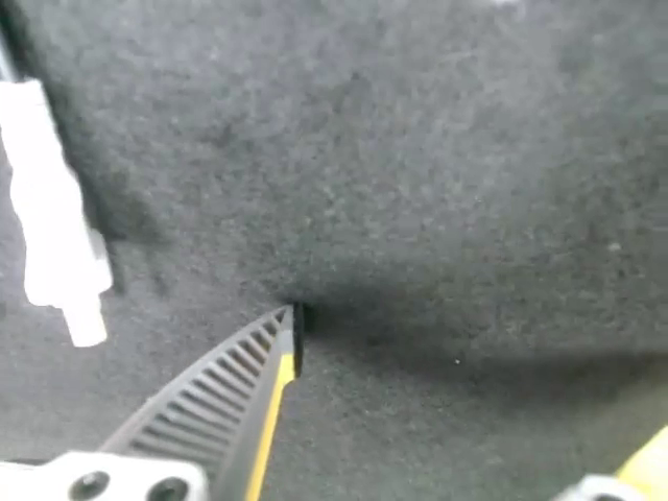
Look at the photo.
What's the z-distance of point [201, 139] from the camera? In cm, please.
9.0 cm
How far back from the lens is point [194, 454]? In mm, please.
79 mm
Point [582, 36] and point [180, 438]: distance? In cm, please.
9.1 cm
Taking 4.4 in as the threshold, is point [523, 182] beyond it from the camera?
no
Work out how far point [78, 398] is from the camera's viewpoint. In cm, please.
15.2 cm
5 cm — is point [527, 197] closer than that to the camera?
no
